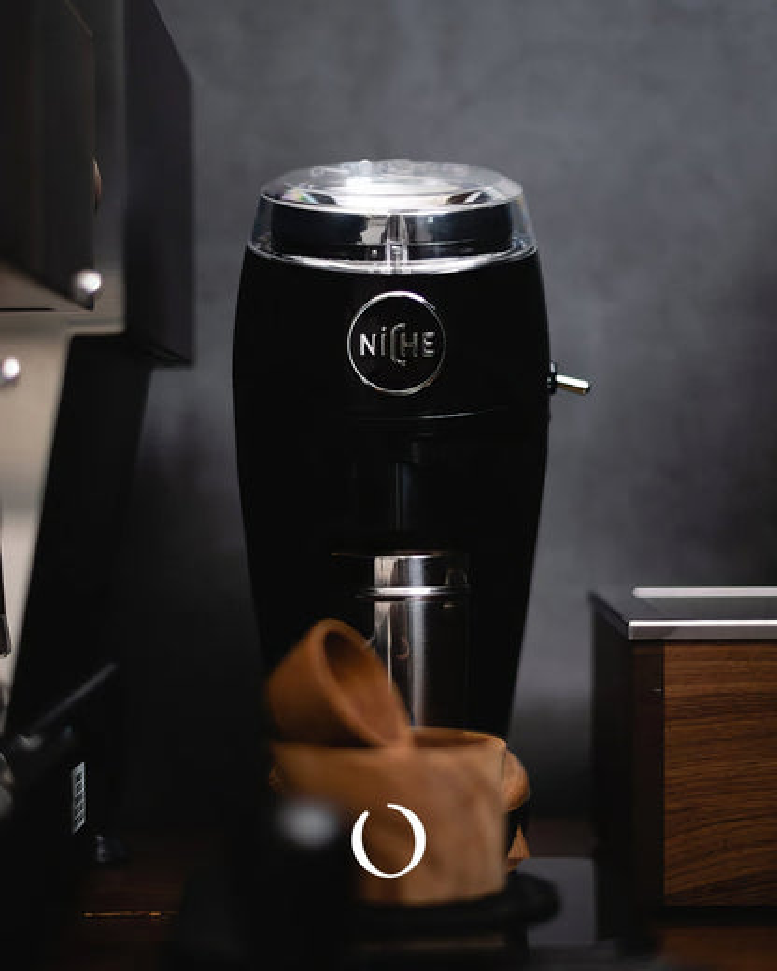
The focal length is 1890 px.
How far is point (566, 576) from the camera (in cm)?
99.9
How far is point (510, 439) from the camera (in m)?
0.774
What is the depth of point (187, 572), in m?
1.000
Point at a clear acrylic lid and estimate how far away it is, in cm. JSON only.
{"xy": [393, 219], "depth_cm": 76.6}
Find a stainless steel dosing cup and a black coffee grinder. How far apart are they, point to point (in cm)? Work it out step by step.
Stainless steel dosing cup: at (413, 624), depth ≈ 75.5 cm
Black coffee grinder: at (396, 396), depth ≈ 74.7 cm
Offset across the image ≈ 9.1 cm
Depth offset = 75.5 - 74.7 = 0.8 cm
Total distance = sqrt(offset across the image^2 + depth offset^2) = sqrt(9.1^2 + 0.8^2) = 9.1 cm
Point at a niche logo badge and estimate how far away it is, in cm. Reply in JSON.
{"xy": [396, 342], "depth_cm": 74.5}
